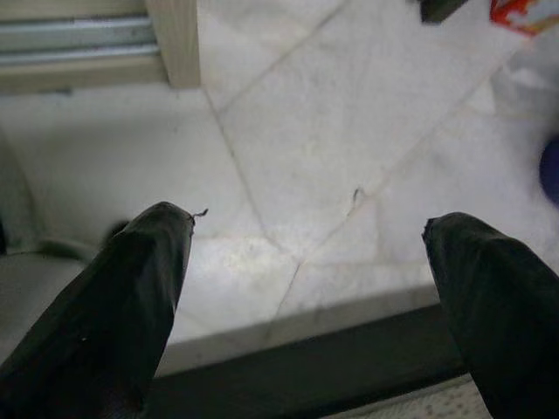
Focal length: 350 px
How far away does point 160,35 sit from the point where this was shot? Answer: 37.5 cm
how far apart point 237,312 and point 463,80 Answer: 65.3 cm
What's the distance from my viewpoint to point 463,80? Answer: 73.1 cm
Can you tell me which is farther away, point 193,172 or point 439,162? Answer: point 439,162
